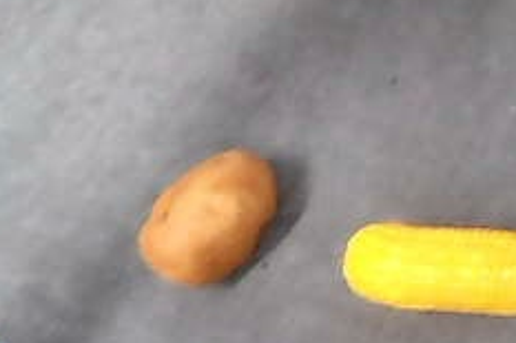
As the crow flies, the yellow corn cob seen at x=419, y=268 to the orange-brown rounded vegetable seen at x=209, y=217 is 6 inches.
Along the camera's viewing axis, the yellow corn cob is 19 inches out.
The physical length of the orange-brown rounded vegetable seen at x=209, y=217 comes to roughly 4 inches.
